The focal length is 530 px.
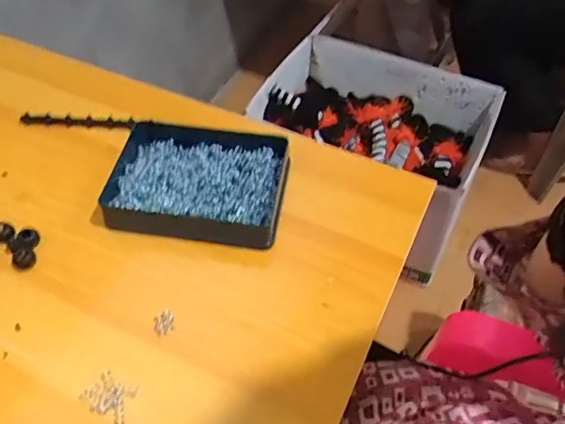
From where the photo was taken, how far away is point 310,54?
3.377ft

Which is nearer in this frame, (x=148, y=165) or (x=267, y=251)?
(x=267, y=251)

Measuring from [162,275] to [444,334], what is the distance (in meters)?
0.24

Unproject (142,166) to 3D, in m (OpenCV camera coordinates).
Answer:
(-0.128, -0.042, 0.479)

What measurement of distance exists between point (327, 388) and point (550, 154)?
921 mm

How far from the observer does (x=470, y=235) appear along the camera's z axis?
41.11 inches

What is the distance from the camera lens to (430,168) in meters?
0.95

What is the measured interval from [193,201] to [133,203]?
51 millimetres

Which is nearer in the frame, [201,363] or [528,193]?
[201,363]

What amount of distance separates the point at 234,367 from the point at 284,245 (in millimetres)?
113

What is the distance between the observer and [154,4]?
1053mm

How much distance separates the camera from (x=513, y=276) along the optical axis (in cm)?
37.3

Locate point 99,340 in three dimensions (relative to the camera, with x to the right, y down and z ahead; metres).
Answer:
(-0.135, 0.095, 0.389)

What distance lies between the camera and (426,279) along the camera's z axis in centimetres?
98.7

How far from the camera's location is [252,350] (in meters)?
0.38

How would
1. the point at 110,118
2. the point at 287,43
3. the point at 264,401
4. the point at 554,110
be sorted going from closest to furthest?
1. the point at 264,401
2. the point at 110,118
3. the point at 554,110
4. the point at 287,43

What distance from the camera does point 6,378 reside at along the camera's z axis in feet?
1.21

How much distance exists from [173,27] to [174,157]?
708 millimetres

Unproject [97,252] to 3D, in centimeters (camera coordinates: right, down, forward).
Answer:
(-15.4, 3.4, 43.9)

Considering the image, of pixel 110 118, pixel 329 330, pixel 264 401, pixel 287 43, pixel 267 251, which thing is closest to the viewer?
pixel 264 401

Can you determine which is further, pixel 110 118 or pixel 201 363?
pixel 110 118

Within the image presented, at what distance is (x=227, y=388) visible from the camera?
36.5 centimetres

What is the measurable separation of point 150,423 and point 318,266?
173 millimetres
